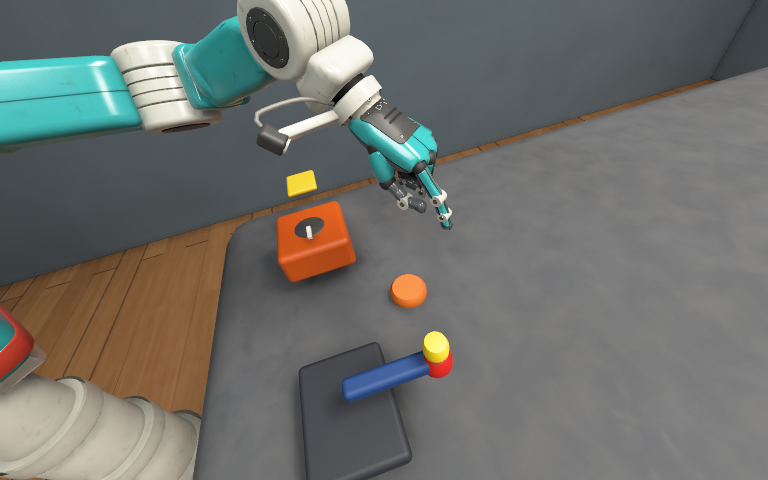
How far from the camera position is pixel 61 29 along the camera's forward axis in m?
1.23

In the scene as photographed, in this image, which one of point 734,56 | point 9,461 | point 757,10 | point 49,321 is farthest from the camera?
point 734,56

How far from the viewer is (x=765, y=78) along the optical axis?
2.097 ft

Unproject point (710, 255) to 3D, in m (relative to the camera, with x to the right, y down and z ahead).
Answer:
(0.402, 0.019, 0.366)

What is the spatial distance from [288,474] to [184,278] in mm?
1761

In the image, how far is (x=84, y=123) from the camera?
0.28m

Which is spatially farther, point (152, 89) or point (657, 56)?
point (657, 56)

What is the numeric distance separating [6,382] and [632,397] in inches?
25.92

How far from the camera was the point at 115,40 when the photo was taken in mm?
1295

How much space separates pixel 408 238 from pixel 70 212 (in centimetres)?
222.5

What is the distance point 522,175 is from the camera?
1.745 ft

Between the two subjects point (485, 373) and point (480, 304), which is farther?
point (480, 304)

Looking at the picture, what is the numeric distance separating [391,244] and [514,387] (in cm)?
24.7

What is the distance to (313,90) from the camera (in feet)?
0.71

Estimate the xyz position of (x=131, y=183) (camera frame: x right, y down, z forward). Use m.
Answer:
(-1.441, -0.322, 1.696)

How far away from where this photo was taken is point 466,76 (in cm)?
182.6

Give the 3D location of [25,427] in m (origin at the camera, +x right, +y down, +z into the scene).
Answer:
(-0.432, 0.226, 0.358)

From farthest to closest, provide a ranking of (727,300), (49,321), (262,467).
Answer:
(49,321)
(727,300)
(262,467)

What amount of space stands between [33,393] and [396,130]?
54.0 centimetres

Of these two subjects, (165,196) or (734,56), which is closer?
(165,196)

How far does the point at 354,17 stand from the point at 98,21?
42.93 inches

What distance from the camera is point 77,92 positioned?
27.1cm

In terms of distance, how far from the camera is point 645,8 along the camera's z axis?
1857 millimetres
